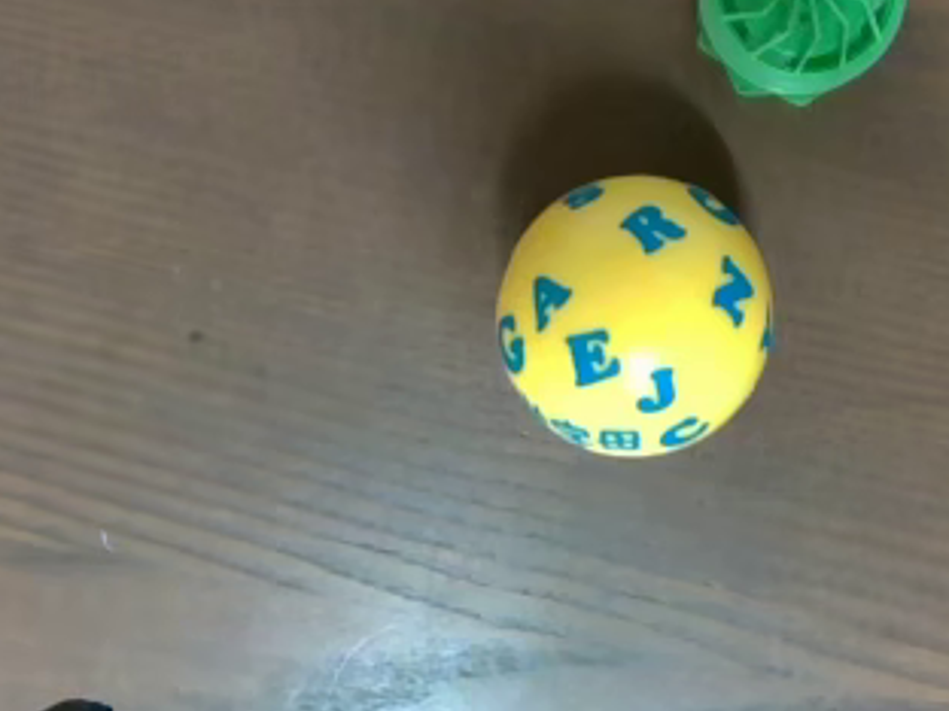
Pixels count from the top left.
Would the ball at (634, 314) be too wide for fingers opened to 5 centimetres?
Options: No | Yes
Yes
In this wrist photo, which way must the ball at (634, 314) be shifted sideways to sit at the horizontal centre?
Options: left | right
left
